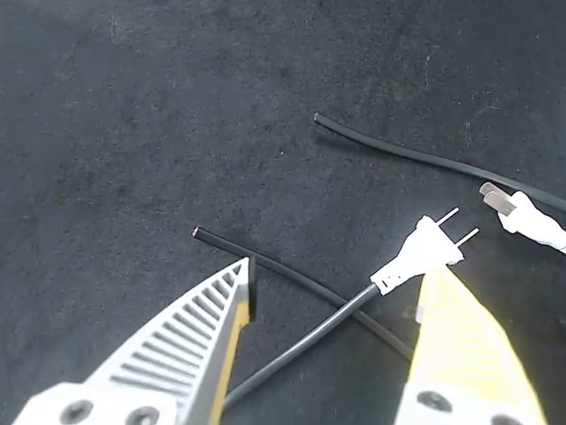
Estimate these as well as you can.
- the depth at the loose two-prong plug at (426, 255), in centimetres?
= 17.5
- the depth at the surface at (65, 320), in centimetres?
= 18.7
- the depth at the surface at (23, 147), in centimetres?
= 21.7
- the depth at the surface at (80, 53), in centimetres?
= 23.3
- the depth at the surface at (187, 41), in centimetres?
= 23.1
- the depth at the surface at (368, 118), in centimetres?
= 20.9
